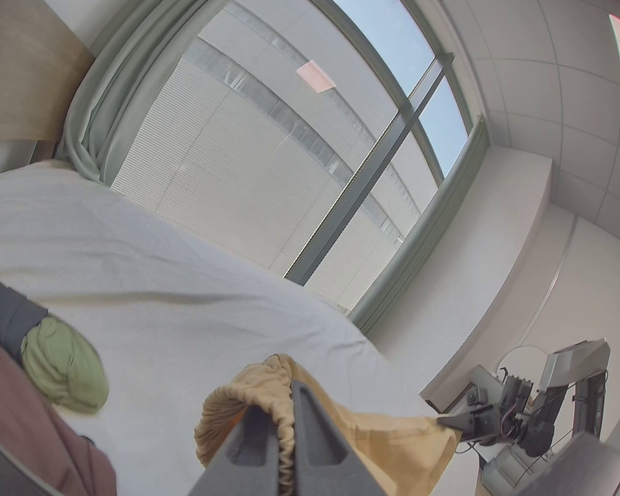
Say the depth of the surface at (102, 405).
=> About 14 cm.
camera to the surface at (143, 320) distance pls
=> About 31 cm.
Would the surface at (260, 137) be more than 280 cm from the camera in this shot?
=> No.
